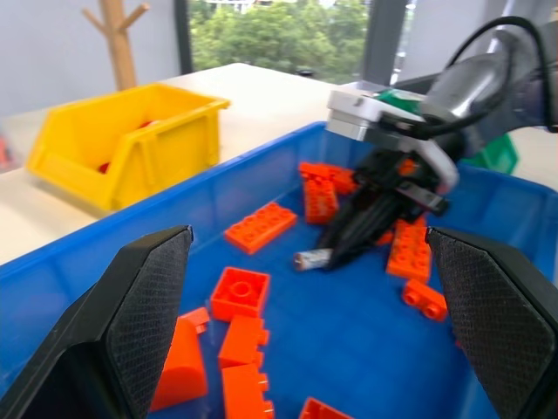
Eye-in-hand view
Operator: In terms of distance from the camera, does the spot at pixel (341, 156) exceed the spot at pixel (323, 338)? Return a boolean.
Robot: True
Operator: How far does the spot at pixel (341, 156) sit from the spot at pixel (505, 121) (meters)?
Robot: 0.155
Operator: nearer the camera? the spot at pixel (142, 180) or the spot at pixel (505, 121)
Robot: spot at pixel (505, 121)
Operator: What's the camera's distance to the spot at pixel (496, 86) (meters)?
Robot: 0.246
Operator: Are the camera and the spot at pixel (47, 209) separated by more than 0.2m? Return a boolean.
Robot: True
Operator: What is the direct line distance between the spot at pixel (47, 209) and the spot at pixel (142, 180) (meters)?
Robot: 0.100
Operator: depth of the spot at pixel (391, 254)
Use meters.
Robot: 0.274
